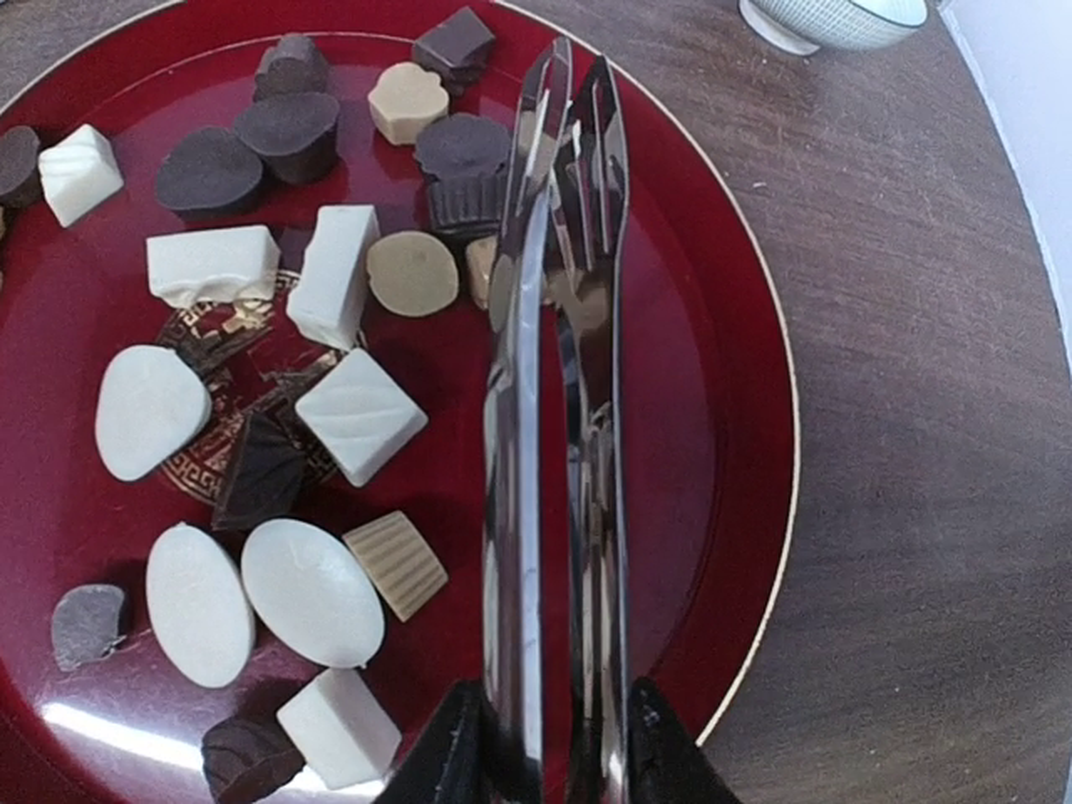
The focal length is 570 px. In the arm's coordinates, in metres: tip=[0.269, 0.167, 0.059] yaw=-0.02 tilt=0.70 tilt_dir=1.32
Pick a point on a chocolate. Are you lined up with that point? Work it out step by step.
Chocolate: pixel (288, 129)
Where the gripper would land if lowered straight down: (553, 702)
Gap right in the image ≈ -0.070 m
Gap up in the image ≈ 0.143 m
Image right, in the arm's axes = (cos(yaw), sin(yaw)) = (cos(-0.02), sin(-0.02)) = (1.000, -0.020)
Image up, in the arm's axes = (-sin(yaw), cos(yaw)) = (0.020, 1.000)
Move = gap right * image right + gap up * image up = -0.070 * (1.000, -0.020) + 0.143 * (0.020, 1.000) = (-0.067, 0.144) m
New position = tip + move = (0.269, 0.167) + (-0.067, 0.144) = (0.202, 0.311) m
Length of the move = sqrt((-0.067)^2 + 0.144^2) = 0.159 m
Lined up (within 0.02 m)? 0.159 >= 0.02, so no
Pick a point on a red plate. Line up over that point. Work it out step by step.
Red plate: pixel (106, 732)
Where the gripper would land if lowered straight down: (553, 702)
Gap right in the image ≈ -0.121 m
Gap up in the image ≈ -0.032 m
Image right, in the arm's axes = (cos(yaw), sin(yaw)) = (cos(-0.02), sin(-0.02)) = (1.000, -0.020)
Image up, in the arm's axes = (-sin(yaw), cos(yaw)) = (0.020, 1.000)
Move = gap right * image right + gap up * image up = -0.121 * (1.000, -0.020) + (-0.032) * (0.020, 1.000) = (-0.122, -0.030) m
New position = tip + move = (0.269, 0.167) + (-0.122, -0.030) = (0.147, 0.137) m
Length of the move = sqrt((-0.122)^2 + (-0.030)^2) = 0.126 m
Lined up before moving (within 0.02 m)? 0.126 >= 0.02, so no
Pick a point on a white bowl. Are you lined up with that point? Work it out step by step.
White bowl: pixel (794, 25)
Where the gripper would land if lowered straight down: (553, 702)
Gap right in the image ≈ 0.120 m
Gap up in the image ≈ 0.238 m
Image right, in the arm's axes = (cos(yaw), sin(yaw)) = (cos(-0.02), sin(-0.02)) = (1.000, -0.020)
Image up, in the arm's axes = (-sin(yaw), cos(yaw)) = (0.020, 1.000)
Move = gap right * image right + gap up * image up = 0.120 * (1.000, -0.020) + 0.238 * (0.020, 1.000) = (0.125, 0.236) m
New position = tip + move = (0.269, 0.167) + (0.125, 0.236) = (0.394, 0.403) m
Length of the move = sqrt(0.125^2 + 0.236^2) = 0.267 m
Lined up (within 0.02 m)? 0.267 >= 0.02, so no
